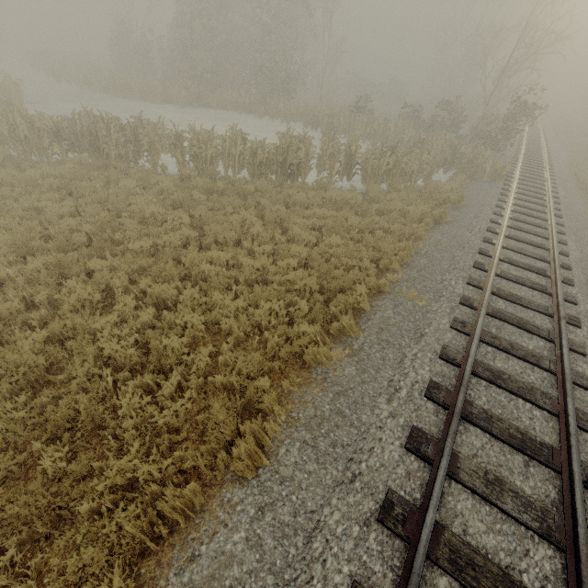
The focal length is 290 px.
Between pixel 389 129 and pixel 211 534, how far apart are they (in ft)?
83.9

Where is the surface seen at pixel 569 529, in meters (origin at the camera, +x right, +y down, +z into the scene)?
(3.33, 2.85, 3.56)

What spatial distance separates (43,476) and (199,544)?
2.36 metres

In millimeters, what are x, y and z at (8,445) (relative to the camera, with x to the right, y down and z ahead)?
(-4181, 2215, 4309)

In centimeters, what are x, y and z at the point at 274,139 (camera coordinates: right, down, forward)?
(-145, -1133, 2152)

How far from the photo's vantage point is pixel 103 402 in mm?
4930

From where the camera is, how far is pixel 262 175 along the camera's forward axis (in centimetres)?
1329

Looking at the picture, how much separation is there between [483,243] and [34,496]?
39.0ft

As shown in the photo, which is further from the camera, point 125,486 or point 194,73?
point 194,73

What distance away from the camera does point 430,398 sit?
4.82 m

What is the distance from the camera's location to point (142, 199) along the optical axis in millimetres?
10359

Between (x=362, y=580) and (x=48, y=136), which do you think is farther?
(x=48, y=136)

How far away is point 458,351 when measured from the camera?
5.70 metres

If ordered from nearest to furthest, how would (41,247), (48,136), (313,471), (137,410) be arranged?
(313,471)
(137,410)
(41,247)
(48,136)

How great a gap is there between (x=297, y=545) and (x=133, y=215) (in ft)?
32.7

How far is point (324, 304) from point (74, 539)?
5.84 metres

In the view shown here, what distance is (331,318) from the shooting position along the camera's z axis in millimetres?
6996

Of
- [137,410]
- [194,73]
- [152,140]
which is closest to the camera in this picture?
[137,410]

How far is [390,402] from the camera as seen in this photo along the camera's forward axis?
15.8 ft

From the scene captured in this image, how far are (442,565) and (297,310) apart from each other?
4612mm

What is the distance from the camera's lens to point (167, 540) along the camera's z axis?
140 inches

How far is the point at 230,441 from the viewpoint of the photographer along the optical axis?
178 inches

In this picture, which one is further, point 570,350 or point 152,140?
point 152,140
